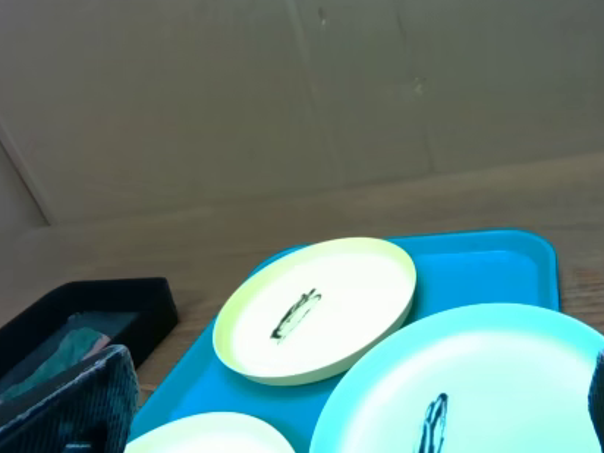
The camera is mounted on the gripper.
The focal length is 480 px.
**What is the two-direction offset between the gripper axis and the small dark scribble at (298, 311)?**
Left by 59 millimetres, down by 202 millimetres

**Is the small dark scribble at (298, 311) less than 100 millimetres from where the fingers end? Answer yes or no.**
No

